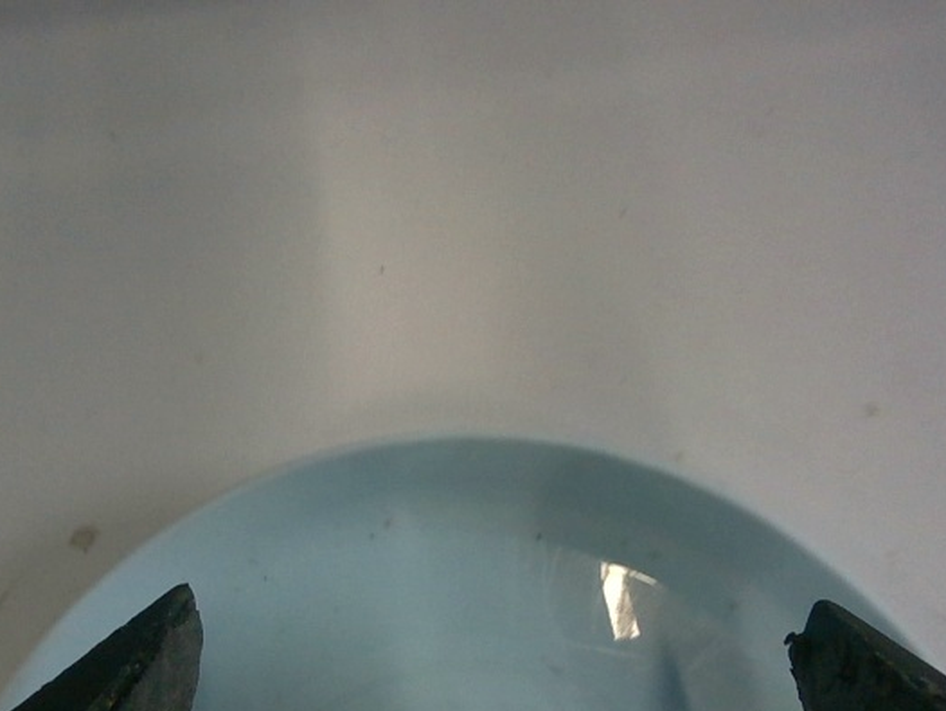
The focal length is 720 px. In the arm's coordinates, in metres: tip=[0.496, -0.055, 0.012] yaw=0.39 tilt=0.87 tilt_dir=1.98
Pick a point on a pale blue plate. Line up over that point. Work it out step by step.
Pale blue plate: at (436, 630)
Where the gripper would land: (483, 634)
Error right in the picture ≈ -0.008 m
Error up in the picture ≈ 0.001 m
Picture right, in the arm's axes = (cos(yaw), sin(yaw)) = (cos(0.39), sin(0.39)) = (0.925, 0.380)
Picture up, in the arm's axes = (-sin(yaw), cos(yaw)) = (-0.380, 0.925)
Move = error right × picture right + error up × picture up = -0.008 × (0.925, 0.380) + 0.001 × (-0.380, 0.925) = (-0.008, -0.002) m
New position = tip + move = (0.496, -0.055) + (-0.008, -0.002) = (0.488, -0.057) m
Length of the move = √((-0.008)² + (-0.002)²) = 0.008 m
Already lined up (within 0.02 m)? 0.008 < 0.02, so yes
